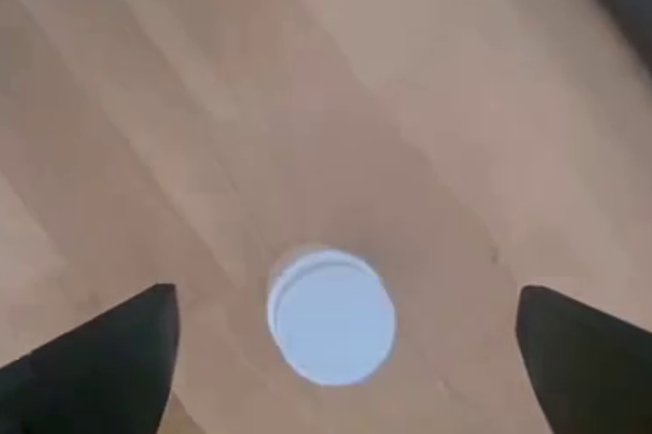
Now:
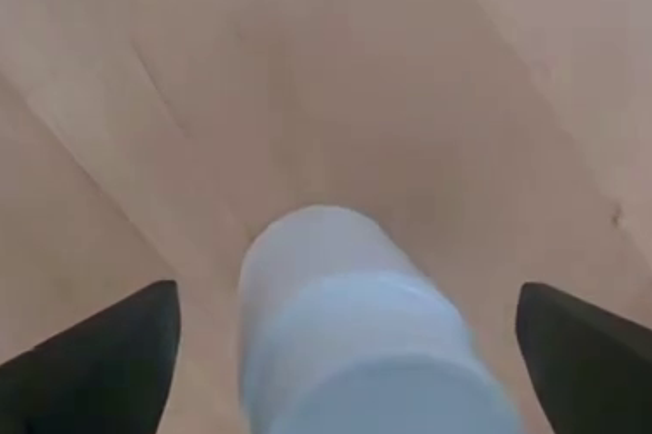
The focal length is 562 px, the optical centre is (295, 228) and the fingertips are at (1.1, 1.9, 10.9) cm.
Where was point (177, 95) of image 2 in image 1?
[237, 176]
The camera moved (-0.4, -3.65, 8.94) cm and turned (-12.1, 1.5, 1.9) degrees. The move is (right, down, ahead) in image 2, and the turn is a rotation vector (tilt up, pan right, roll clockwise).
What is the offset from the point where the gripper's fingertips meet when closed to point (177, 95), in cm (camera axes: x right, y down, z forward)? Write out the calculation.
Same point in image 1: (237, 176)
Lens distortion: small
Without the rotation = (237, 176) rotated by (12.1, -1.5, -1.9) degrees = (215, 54)
Disparity in y = 54 - 95 = -41 px
Pixels from centre = 54 - 228 = -174 px
Depth = (focal length * move down - pixels from centre * move ahead) / disparity = (562 * (-3.65) - (-174) * 8.94) / (-41) = (-2051.3 - (-1555.56)) / (-41) = -495.74 / (-41) = 12.1 cm
Right of the camera = (x - centre x) * depth / focal length = (177 - 295) * 12.1 / 562 = -2.5 cm
Down from the camera = (y - centre y) * depth / focal length = (95 - 228) * 12.1 / 562 = -2.9 cm
Offset = (right, down, depth) - fingertips = (-2.5, -2.9, 12.1) - (1.1, 1.9, 10.9) = (-3.6, -4.8, 1.2) cm
Is that point where the fingertips would close? no
